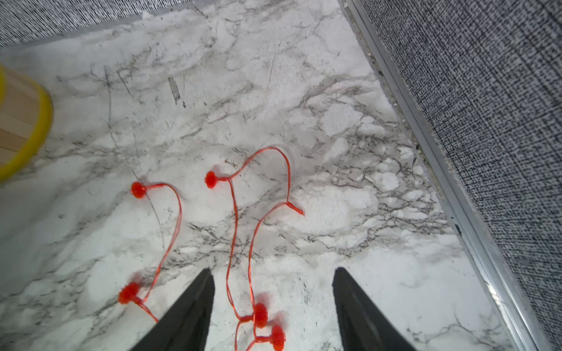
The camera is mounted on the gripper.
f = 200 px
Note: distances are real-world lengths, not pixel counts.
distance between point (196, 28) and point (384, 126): 32.9 cm
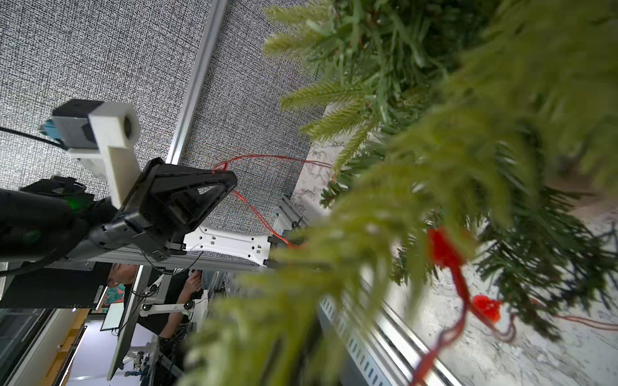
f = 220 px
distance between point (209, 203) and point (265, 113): 55.2 cm
